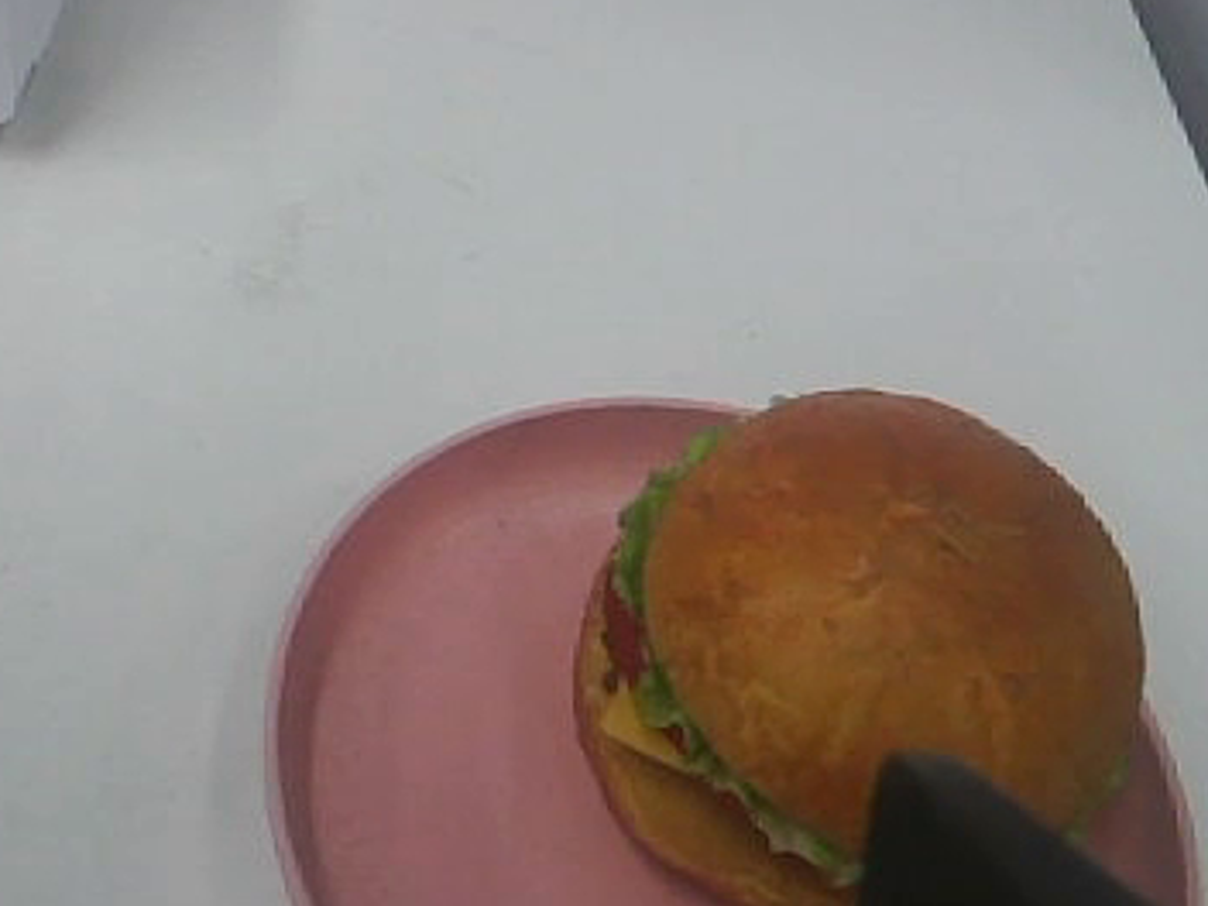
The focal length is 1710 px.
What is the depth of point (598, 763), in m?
0.371
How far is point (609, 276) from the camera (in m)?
0.514
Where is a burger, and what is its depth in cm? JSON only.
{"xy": [869, 636], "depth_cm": 31.9}
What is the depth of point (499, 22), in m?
0.597
